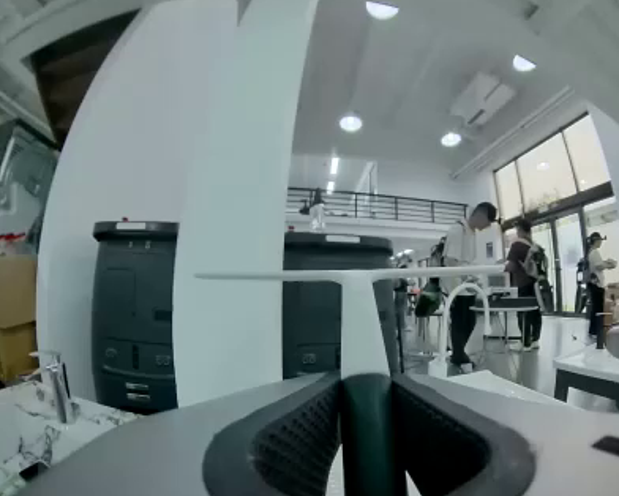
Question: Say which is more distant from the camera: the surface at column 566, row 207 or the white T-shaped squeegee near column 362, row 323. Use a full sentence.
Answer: Comparing the white T-shaped squeegee near column 362, row 323 and the surface at column 566, row 207, the more distant object is the surface at column 566, row 207.

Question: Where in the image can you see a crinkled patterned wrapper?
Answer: This photo doesn't show any crinkled patterned wrapper.

